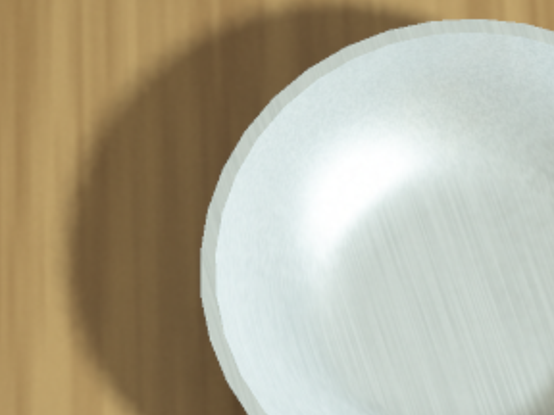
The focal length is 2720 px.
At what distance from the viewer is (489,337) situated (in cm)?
55.0

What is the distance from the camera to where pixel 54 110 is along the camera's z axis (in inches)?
22.80

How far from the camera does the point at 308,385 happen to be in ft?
1.778

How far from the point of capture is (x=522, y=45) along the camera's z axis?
1.802ft

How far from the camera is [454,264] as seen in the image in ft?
1.825

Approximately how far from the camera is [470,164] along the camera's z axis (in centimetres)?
56.3
